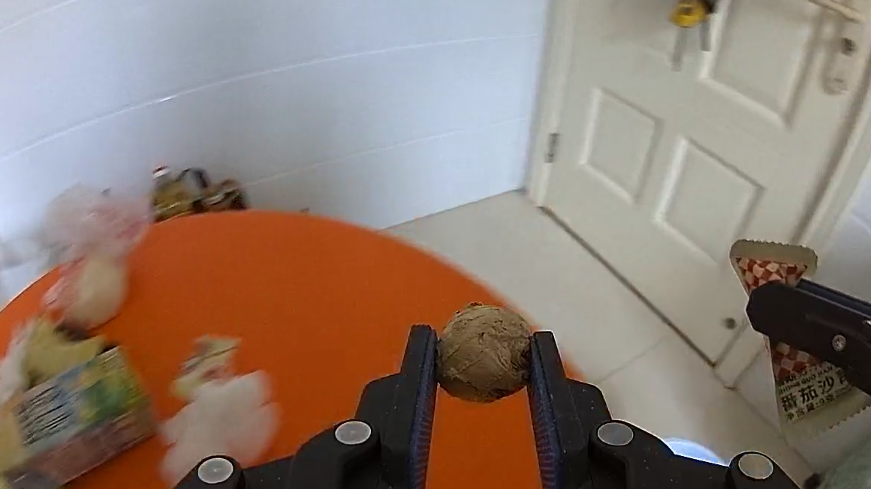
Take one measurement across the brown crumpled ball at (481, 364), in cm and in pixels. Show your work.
Physical size ≈ 2.6 cm
Opposite edges: (477, 403), (489, 304)
Size in the image = √((489 − 477)² + (403 − 304)²) = 100 px
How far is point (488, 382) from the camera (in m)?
0.11
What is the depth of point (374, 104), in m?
1.08
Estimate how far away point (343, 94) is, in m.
1.03
